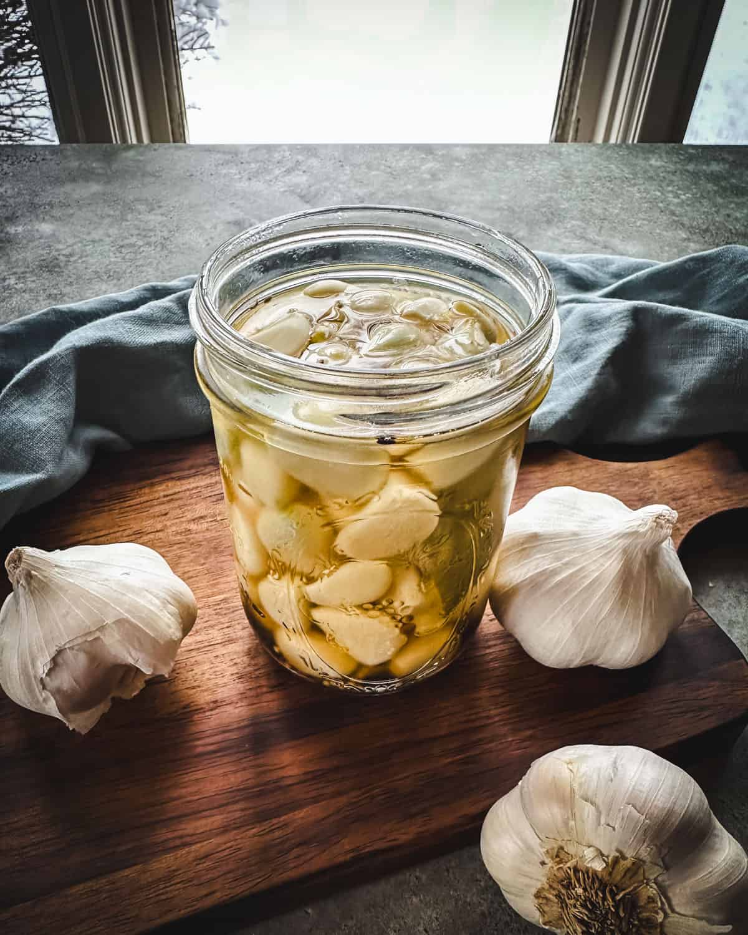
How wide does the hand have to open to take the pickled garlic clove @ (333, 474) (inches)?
0.5 inches

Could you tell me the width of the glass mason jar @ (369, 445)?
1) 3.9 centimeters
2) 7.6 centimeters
2)

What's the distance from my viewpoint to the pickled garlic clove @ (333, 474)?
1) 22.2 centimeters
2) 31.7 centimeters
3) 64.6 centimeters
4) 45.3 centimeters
2)

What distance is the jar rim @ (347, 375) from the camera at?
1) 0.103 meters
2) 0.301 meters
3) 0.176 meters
2)

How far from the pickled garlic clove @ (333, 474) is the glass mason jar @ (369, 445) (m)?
0.013 meters

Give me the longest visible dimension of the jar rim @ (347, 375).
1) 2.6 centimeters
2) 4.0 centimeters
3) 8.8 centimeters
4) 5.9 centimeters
3)

